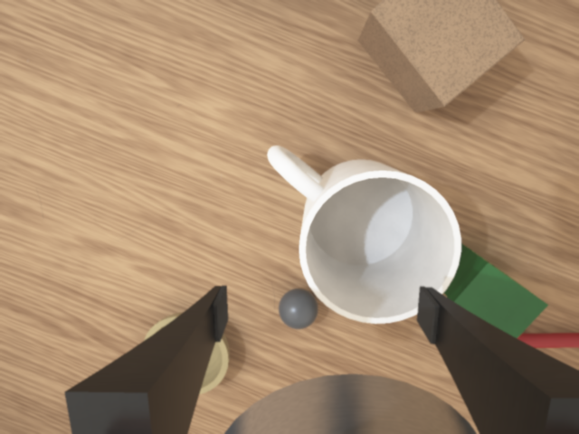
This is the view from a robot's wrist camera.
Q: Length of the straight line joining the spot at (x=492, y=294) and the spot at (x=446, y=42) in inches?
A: 5.8 inches
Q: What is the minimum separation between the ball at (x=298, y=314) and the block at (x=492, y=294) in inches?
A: 3.3 inches
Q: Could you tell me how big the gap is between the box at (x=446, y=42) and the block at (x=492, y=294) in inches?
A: 3.8 inches
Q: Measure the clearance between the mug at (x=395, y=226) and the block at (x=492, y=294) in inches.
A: 1.2 inches
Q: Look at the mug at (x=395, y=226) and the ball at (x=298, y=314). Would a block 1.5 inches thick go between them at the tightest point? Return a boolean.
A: false
